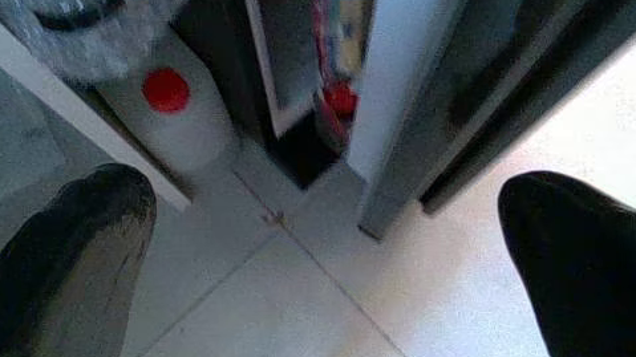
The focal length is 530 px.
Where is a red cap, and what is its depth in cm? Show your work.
Location: (166, 92)
Opposite edges: (150, 72), (181, 110)
Apparent span = √((181 − 150)² + (110 − 72)²) = 49 px
True span ≈ 5.2 cm
Distance = focal length × true span / apparent span = 530 × 5.2 / 49 = 56.2 cm
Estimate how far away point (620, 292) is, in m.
0.07
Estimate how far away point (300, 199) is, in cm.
72.4
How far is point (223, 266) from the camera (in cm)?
70.5
